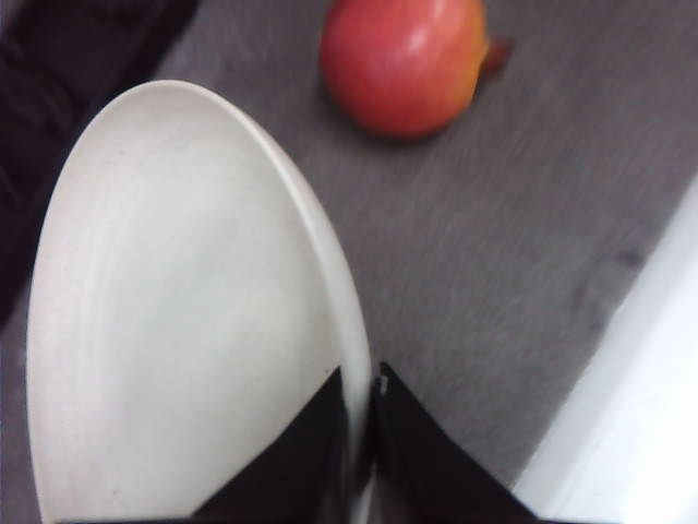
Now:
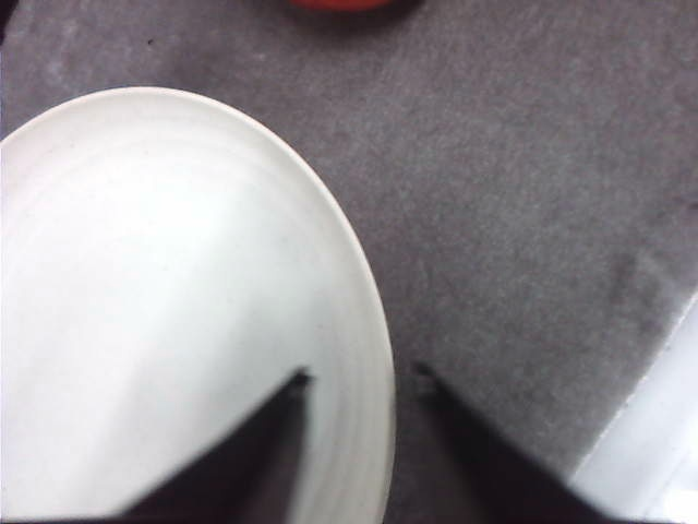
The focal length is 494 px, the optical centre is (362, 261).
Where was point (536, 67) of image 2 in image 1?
[520, 168]
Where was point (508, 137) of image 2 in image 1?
[505, 211]
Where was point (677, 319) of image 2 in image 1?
[610, 321]
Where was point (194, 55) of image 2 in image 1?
[285, 149]
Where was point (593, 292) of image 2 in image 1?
[560, 306]
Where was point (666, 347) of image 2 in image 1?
[604, 338]
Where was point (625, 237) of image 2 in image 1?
[577, 273]
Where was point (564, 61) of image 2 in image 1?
[537, 166]
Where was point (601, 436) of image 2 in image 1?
[569, 394]
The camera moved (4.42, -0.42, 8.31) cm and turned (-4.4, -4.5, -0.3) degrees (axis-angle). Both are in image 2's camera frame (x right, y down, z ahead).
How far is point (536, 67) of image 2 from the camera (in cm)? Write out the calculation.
Match in image 1: (520, 168)
Lens distortion: small
Without the rotation = (520, 168) rotated by (4.4, 4.5, 0.3) degrees = (568, 126)
Disparity in y = 126 - 67 = 59 px
Pixels from centre = 126 - 261 = -135 px
Depth = (focal length * move down - pixels from centre * move ahead) / disparity = (494 * (-0.42) - (-135) * 8.31) / 59 = (-207.48 - (-1121.85)) / 59 = 914.37 / 59 = 15.5 cm
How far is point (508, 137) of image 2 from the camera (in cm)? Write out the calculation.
Match in image 1: (505, 211)
Lens distortion: small
Without the rotation = (505, 211) rotated by (4.4, 4.5, 0.3) degrees = (550, 171)
Disparity in x = 550 - 508 = 42 px
Pixels from centre = 550 - 362 = 188 px
Depth = (focal length * move right - pixels from centre * move ahead) / disparity = (494 * 4.42 - 188 * 8.31) / 42 = (2183.48 - 1562.28) / 42 = 621.2 / 42 = 14.8 cm
